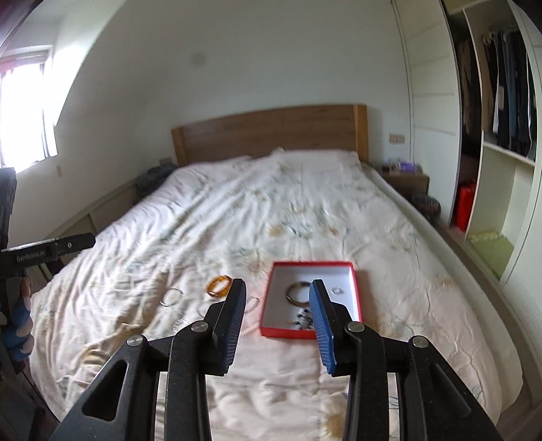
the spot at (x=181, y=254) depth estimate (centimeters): 68.5
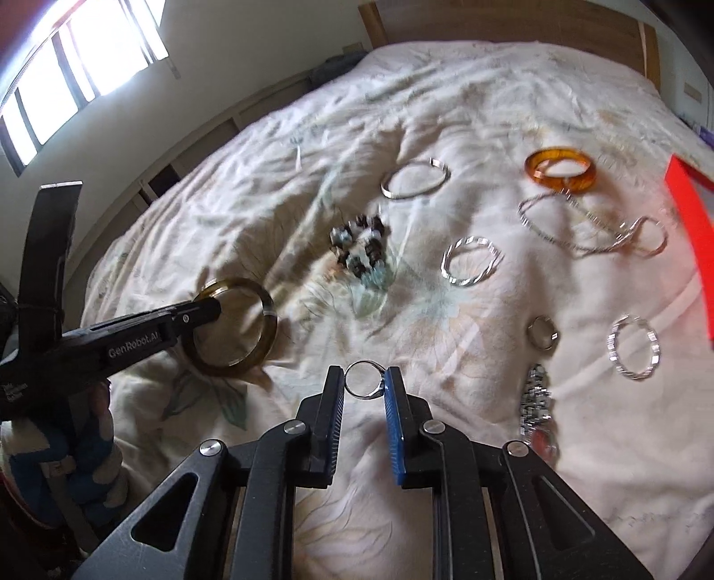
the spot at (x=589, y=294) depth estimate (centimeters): 13.1
